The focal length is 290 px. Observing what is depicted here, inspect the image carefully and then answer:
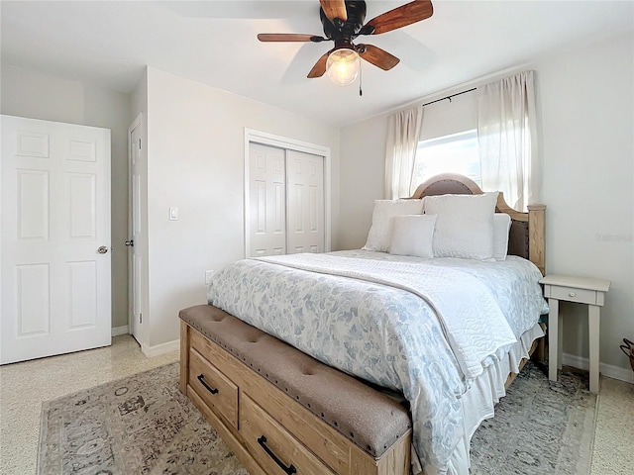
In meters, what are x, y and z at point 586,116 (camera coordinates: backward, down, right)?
(-2.24, -0.92, 2.05)

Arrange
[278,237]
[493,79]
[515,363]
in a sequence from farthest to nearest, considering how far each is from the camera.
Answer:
[278,237] → [493,79] → [515,363]

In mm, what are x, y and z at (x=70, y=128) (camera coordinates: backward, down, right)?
(-2605, -969, -2179)

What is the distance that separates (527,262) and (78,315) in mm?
3824

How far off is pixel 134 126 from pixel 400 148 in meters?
2.80

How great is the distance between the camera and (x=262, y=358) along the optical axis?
4.15ft

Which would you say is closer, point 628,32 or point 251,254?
point 628,32

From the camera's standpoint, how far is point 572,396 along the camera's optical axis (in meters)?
1.89

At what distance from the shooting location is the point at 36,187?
2.49 metres

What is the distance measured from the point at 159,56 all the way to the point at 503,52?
274cm

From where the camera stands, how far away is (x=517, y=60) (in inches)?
96.5

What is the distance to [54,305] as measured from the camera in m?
2.56

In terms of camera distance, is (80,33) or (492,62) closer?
(80,33)

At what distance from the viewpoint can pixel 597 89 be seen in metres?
2.19

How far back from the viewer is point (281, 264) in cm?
186

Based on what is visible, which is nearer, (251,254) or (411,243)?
(411,243)

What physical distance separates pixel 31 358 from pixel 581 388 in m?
4.18

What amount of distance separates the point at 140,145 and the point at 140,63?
26.5 inches

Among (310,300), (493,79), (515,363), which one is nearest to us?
(310,300)

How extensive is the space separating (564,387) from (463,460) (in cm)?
151

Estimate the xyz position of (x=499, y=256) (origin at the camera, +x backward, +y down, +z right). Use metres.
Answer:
(-2.28, 0.15, 1.42)

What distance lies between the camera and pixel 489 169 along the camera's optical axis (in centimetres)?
273

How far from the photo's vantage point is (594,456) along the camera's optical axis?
1.38 metres
